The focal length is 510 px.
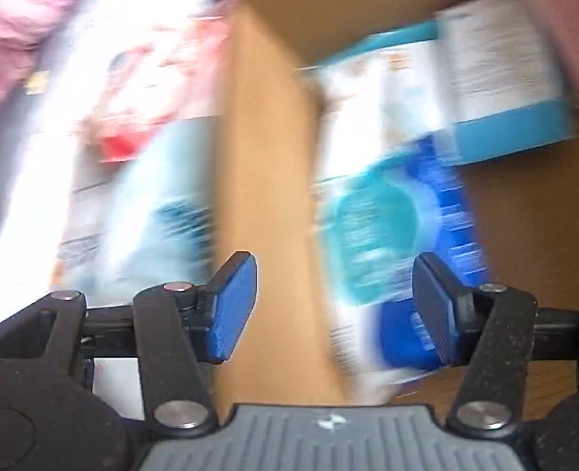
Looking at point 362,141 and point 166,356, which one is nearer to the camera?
point 166,356

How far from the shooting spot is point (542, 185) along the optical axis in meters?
0.265

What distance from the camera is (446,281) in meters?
0.108

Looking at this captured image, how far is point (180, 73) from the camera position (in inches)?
21.47

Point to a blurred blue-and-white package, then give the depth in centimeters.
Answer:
[394, 234], 25.0 centimeters

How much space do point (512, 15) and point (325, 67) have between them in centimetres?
13.9

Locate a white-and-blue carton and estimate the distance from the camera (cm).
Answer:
(504,75), 28.0 cm

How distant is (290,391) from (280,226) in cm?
9.0

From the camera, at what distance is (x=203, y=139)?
0.330 meters

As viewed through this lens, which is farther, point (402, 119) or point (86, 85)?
point (86, 85)

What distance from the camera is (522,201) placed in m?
0.270

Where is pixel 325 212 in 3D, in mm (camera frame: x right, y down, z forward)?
(21, -14, 299)

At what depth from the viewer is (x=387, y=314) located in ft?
0.786

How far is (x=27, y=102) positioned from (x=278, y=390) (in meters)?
0.818

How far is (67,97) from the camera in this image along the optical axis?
0.687m

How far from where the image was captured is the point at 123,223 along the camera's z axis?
0.998ft

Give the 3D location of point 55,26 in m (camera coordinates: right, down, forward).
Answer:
(-0.541, -0.447, 1.006)

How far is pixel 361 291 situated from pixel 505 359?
183mm
